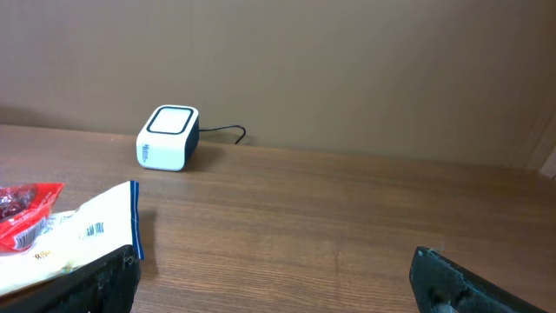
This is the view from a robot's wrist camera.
### If the photo were cut along a vertical line running between the white barcode scanner and the printed barcode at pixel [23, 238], which piece would hold the white barcode scanner, the left or right one?
right

### If the items were listed from top to bottom as they appear in the image, would the white barcode scanner come before the printed barcode?
yes

### Suppose the printed barcode and the white barcode scanner trade spots. Would the printed barcode then be the one farther right in the image?
yes

### Trimming the picture strip by strip from its top, does the white barcode scanner survive longer than the printed barcode?
no

